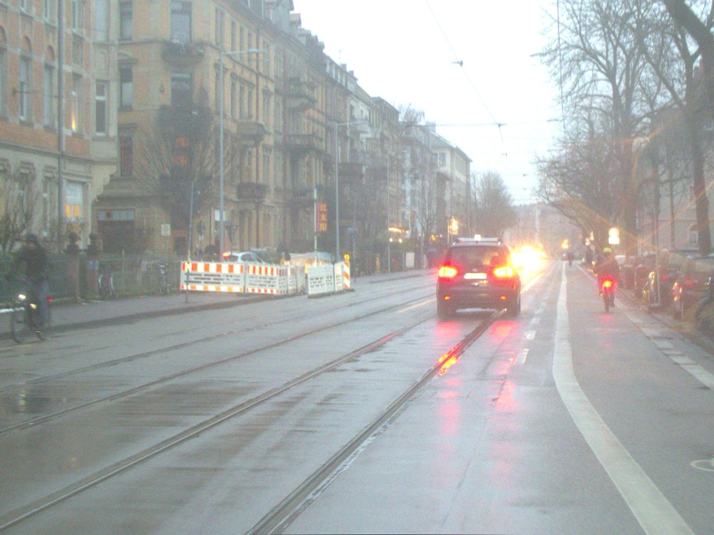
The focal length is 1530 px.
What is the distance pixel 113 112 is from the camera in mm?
61411

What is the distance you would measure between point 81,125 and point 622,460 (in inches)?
1912

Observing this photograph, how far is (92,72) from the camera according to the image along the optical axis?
59.2 metres

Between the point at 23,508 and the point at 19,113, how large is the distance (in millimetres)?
44380

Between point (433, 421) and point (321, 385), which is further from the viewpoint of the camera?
point (321, 385)

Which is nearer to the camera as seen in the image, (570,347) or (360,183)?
(570,347)

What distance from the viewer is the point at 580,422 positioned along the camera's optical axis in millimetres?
13459

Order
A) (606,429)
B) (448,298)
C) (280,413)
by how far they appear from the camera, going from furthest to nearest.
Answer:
(280,413)
(448,298)
(606,429)

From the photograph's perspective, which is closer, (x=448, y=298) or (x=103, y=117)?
(x=448, y=298)

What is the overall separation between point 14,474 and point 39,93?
4556 centimetres

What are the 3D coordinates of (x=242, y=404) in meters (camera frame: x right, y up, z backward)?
(-3.78, -4.51, -50.72)

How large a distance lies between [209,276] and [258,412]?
15.6ft

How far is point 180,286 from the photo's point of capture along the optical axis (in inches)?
1993

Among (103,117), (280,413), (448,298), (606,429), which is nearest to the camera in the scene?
(606,429)

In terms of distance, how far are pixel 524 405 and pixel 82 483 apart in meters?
5.95

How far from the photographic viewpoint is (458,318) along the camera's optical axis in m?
34.3

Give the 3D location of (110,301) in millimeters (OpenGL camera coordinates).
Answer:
(-6694, -907, -41540)

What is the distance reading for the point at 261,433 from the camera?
50.6 m

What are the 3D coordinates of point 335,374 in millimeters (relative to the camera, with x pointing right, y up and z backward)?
(-719, -3528, -50857)

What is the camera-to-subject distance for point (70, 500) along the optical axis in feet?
30.9

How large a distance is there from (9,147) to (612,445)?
137 ft

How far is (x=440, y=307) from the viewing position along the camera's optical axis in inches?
1347

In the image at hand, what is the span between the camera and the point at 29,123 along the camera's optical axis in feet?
173
